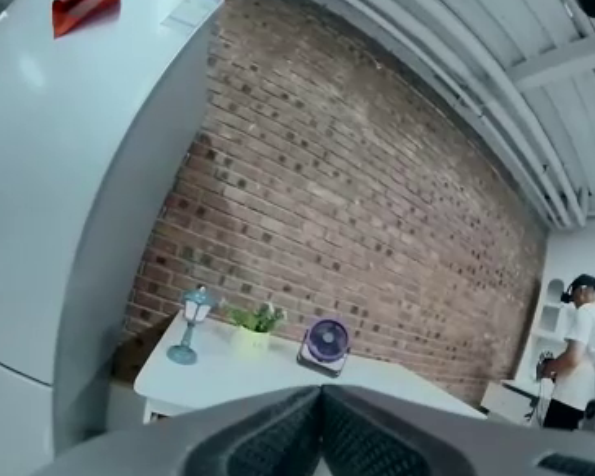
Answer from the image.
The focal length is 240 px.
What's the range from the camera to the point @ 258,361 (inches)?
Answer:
27.4
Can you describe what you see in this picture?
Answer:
A tilted view of a room with a brick wall, a white surface holding a small lantern, a potted plant and a purple round device, a large pale cabinet or fridge on the left, and a person in a white shirt on the right.
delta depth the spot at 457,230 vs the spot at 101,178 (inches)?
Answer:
42.2
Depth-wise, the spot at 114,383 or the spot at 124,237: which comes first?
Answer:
spot at 124,237
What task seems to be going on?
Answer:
It isn't clear, as your gripper isn't holding anything that can be seen and is just facing a white surface with a few items on it.
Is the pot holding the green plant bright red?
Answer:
No, it's pale yellow-green.
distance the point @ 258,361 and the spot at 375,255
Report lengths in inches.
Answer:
30.9
